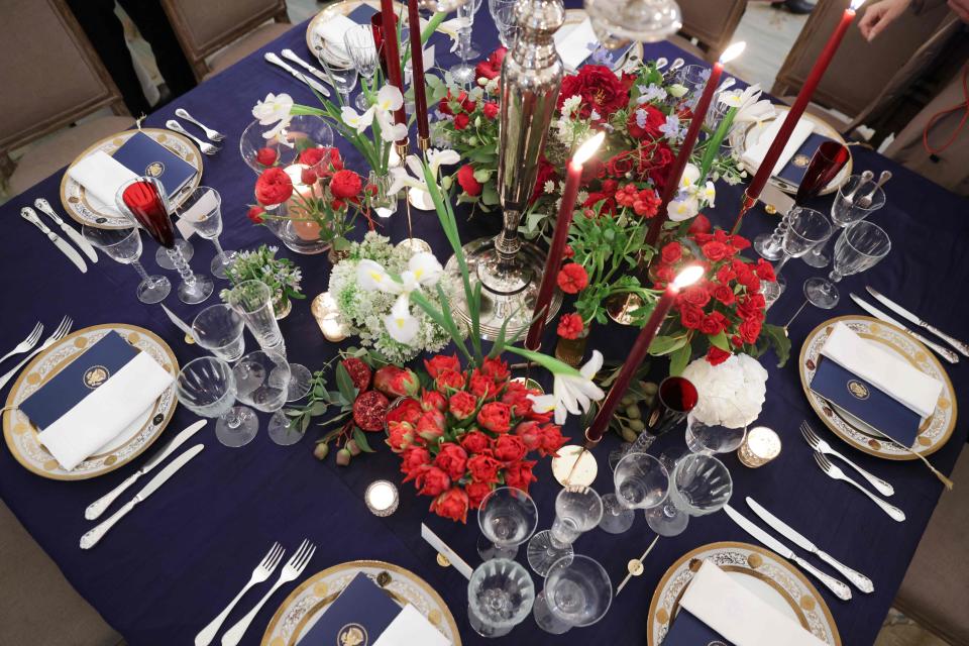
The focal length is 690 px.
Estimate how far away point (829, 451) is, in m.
1.08
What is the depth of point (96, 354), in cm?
108.5
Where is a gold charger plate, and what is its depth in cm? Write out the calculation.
Position in the image: (898, 349)
Edges: (810, 333), (947, 438)
Apparent size = sqrt((947 - 810)**2 + (438 - 333)**2) = 173 px
Actual size ~ 28.5 cm
Distance = focal length * actual size / apparent size = 690 * 28.5 / 173 = 113.7 cm
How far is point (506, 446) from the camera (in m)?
0.81
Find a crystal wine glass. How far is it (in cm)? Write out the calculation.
Position in the image: (162, 230)
Edges: (130, 180), (203, 300)
Apparent size = sqrt((203 - 130)**2 + (300 - 180)**2) = 140 px
Actual size ~ 21.7 cm
Distance = focal length * actual size / apparent size = 690 * 21.7 / 140 = 107.0 cm
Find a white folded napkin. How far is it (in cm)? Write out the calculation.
Position in the image: (105, 411)
Edges: (51, 454), (160, 366)
Apparent size = sqrt((160 - 51)**2 + (454 - 366)**2) = 140 px
Actual size ~ 21.0 cm
Distance = focal length * actual size / apparent size = 690 * 21.0 / 140 = 103.5 cm
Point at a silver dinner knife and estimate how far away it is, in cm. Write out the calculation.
Position in the image: (788, 554)
Edges: (724, 508), (850, 597)
Apparent size = sqrt((850 - 724)**2 + (597 - 508)**2) = 154 px
Actual size ~ 22.3 cm
Distance = focal length * actual size / apparent size = 690 * 22.3 / 154 = 99.9 cm
